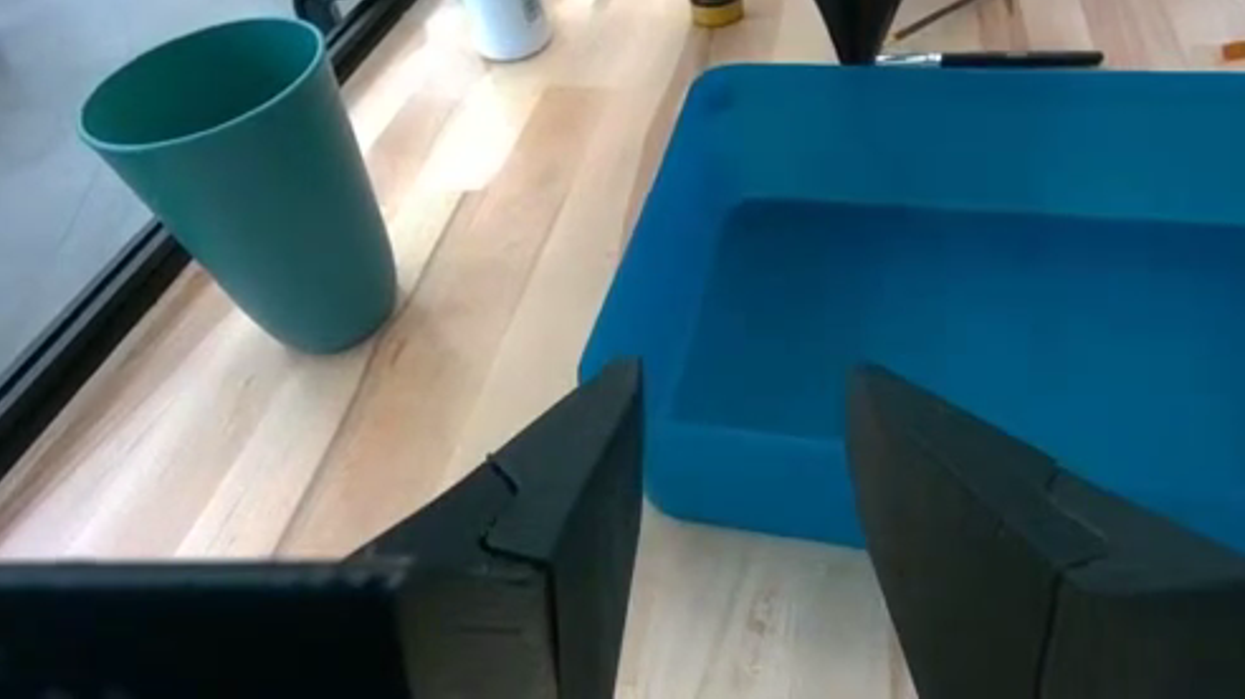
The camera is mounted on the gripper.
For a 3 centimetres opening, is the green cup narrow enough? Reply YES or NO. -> NO
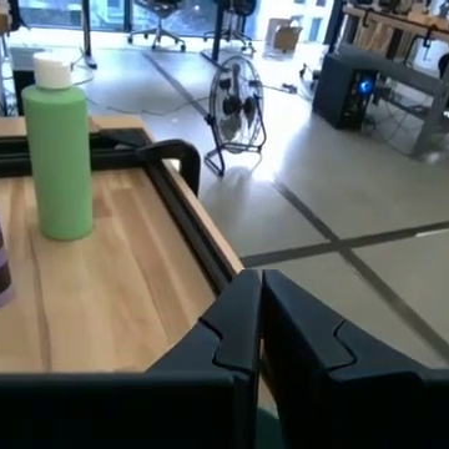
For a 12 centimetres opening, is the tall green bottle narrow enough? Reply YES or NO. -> YES
